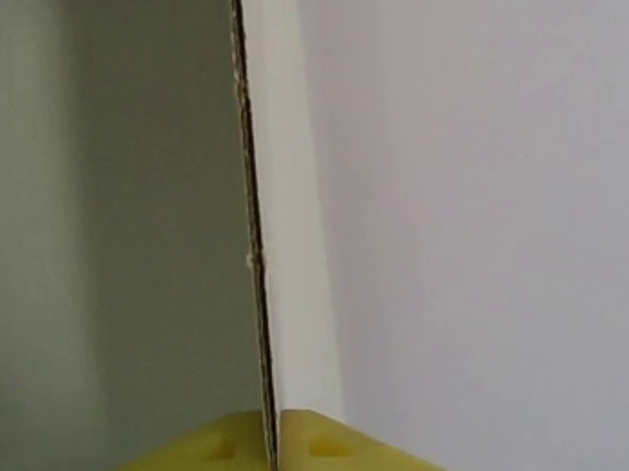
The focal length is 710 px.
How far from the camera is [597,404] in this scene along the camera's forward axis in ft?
1.71

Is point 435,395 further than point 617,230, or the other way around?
point 435,395

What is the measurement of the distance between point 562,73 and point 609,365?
204 mm

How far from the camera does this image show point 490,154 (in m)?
0.48

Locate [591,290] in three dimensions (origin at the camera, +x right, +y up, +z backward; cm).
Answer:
(18.5, -3.6, -49.6)

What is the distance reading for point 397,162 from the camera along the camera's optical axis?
0.50 m

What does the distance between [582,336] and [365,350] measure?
0.15 metres

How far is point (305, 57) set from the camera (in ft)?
1.61

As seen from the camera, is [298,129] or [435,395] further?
[435,395]

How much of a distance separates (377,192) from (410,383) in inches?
5.90

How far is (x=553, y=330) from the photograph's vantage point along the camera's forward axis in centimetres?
51.2

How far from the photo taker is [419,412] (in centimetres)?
56.1

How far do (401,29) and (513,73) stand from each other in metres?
0.08

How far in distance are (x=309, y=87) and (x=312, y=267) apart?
0.13 metres

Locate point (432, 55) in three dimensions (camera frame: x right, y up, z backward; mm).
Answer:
(78, 121, -473)

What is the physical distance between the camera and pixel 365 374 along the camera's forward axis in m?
0.56

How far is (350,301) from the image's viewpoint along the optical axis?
0.55 m

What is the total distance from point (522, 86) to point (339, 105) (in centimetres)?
12.3

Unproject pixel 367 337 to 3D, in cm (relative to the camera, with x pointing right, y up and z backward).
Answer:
(3.9, -7.7, -55.1)

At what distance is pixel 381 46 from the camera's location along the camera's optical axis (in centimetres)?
47.9
